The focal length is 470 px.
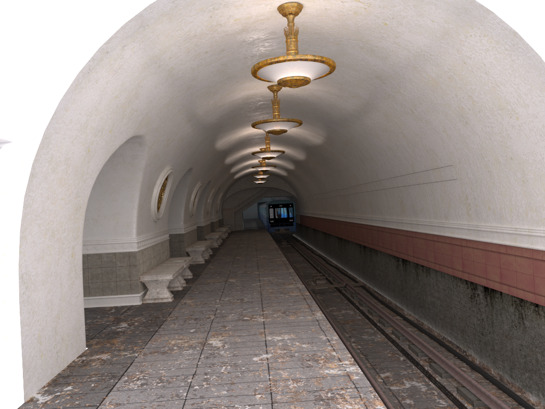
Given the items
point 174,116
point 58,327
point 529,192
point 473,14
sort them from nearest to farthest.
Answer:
point 473,14
point 58,327
point 529,192
point 174,116

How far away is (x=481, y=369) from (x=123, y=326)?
5397 mm

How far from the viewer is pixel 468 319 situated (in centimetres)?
795

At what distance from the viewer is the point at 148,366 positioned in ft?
16.8

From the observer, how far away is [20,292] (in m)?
4.31

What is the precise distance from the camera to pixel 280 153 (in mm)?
13932

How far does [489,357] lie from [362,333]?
318cm

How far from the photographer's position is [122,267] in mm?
8610

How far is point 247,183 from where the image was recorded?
1310 inches

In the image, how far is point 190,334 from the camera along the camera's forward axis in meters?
6.36

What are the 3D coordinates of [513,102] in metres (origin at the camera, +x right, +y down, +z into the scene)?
(2.73, -1.15, 5.34)

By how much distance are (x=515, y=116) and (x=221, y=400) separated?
14.6ft

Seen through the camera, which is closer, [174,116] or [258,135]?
[174,116]

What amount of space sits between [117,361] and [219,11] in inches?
161

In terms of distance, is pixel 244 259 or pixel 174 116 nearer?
pixel 174 116

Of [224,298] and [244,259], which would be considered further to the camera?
[244,259]

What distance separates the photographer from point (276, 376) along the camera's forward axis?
181 inches

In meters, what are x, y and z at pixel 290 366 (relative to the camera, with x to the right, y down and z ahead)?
(0.18, 1.67, 4.89)

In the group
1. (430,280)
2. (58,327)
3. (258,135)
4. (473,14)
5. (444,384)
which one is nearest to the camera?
(473,14)

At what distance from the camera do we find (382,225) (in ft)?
41.0

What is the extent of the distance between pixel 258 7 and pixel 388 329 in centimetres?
704

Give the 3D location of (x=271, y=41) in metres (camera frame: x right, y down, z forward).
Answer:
(-0.02, -2.31, 6.69)

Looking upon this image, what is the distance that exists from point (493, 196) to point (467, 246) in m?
1.30
